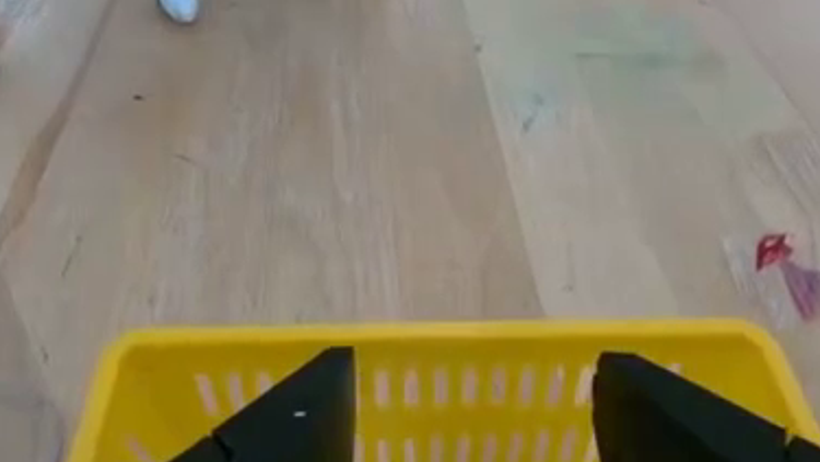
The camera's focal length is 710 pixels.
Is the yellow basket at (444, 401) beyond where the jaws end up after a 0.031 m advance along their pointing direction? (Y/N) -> Y.
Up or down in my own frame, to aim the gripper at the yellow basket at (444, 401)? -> Down.
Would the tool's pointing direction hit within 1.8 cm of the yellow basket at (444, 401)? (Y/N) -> N.
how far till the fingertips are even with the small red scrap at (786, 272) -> ~0.140 m.
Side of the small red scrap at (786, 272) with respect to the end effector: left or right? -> Right.
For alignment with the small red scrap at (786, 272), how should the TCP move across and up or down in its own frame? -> Right: 0.127 m, down: 0.040 m.
